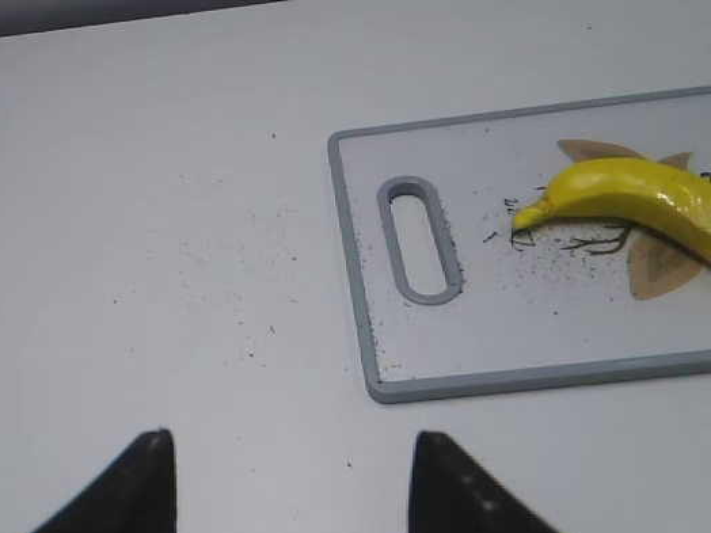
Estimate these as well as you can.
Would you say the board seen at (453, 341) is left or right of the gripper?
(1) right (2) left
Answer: (1) right
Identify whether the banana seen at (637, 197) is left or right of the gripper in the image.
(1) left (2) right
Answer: (2) right
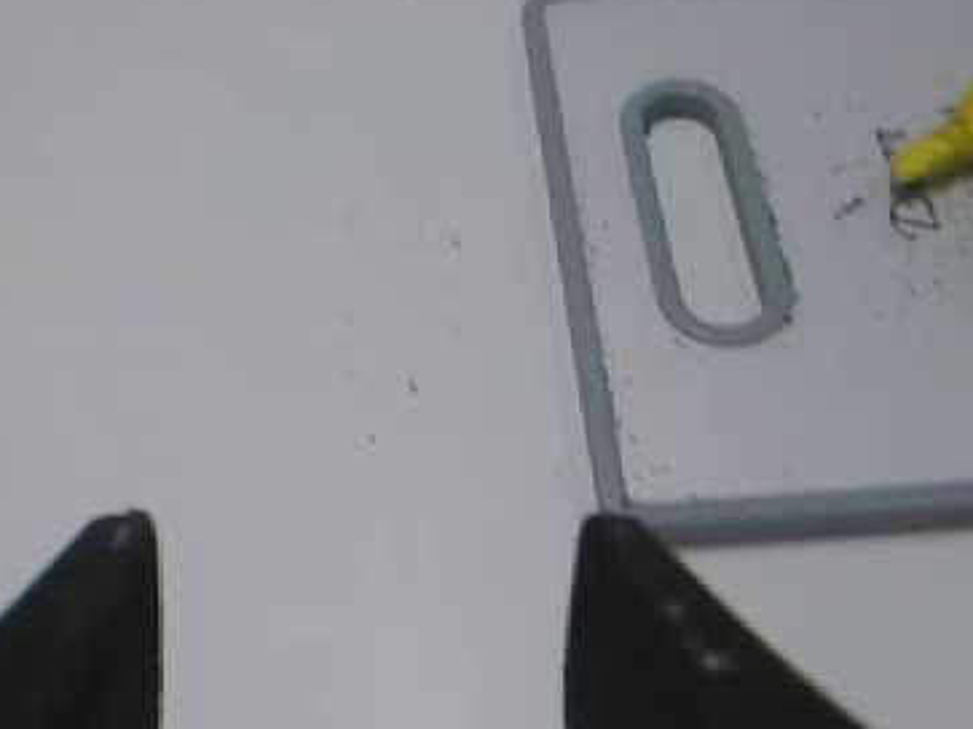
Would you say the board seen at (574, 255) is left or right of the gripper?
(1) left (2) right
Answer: (2) right
